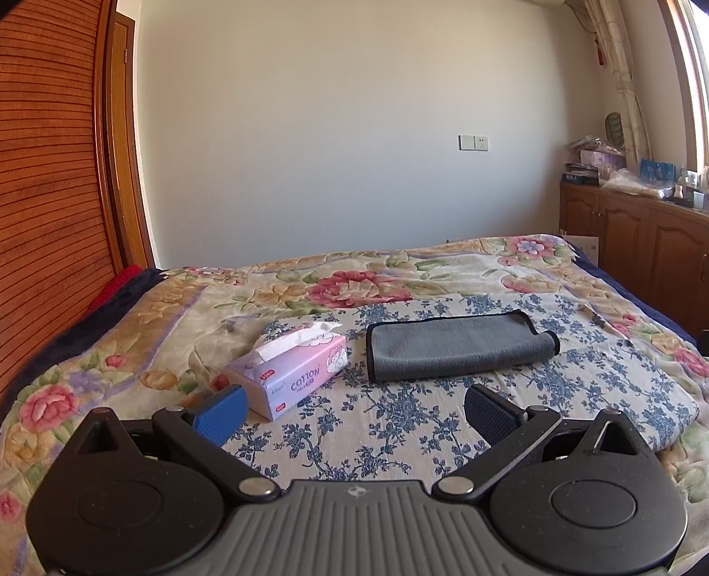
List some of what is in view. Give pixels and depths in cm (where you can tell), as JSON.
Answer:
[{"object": "grey towel", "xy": [460, 347]}, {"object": "slatted wooden headboard", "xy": [47, 199]}, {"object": "pink tissue box", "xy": [292, 369], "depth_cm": 40.4}, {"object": "floral cover", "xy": [355, 285], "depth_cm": 90.0}, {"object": "blue-flowered cloth", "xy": [378, 426], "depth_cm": 36.8}]

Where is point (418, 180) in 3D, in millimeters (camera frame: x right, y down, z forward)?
(347, -590, 1751)

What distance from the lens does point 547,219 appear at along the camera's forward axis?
1806 mm

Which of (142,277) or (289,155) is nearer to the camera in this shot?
(142,277)

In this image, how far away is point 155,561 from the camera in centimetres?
3.2

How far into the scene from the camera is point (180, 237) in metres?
1.831

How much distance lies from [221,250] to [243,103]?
85.8 cm

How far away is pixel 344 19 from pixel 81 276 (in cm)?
175.7

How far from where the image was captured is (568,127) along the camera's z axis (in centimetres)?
159.6

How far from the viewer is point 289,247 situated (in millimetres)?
1872

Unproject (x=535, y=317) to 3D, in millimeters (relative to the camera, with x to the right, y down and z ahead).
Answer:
(357, 54, 596)

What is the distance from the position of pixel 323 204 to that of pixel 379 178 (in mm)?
335

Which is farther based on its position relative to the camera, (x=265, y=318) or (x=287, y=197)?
(x=287, y=197)

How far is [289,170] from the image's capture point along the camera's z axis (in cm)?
172.5

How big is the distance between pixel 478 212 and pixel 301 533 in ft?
6.431

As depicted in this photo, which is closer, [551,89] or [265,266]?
[265,266]

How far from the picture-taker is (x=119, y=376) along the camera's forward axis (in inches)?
19.56

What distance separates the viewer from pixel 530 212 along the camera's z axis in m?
1.795
